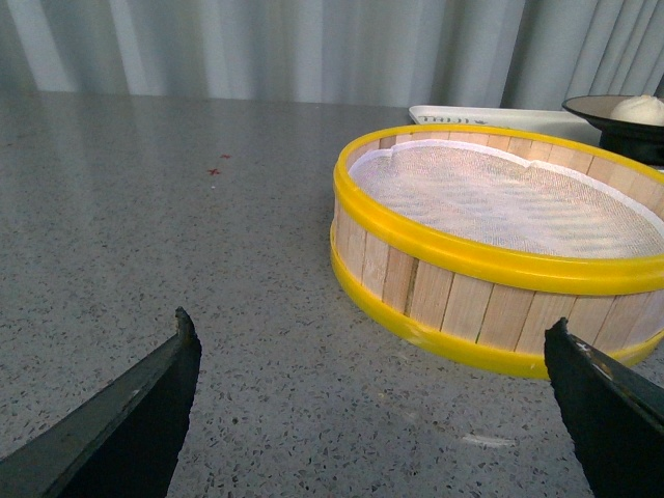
Q1. what is distance of the steamer basket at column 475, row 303 to the camera
In mm, please. Answer in JSON.
A1. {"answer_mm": 191}

Q2. Is the steamer basket right of the gripper or left of it? Answer in JSON.
A2. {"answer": "right"}

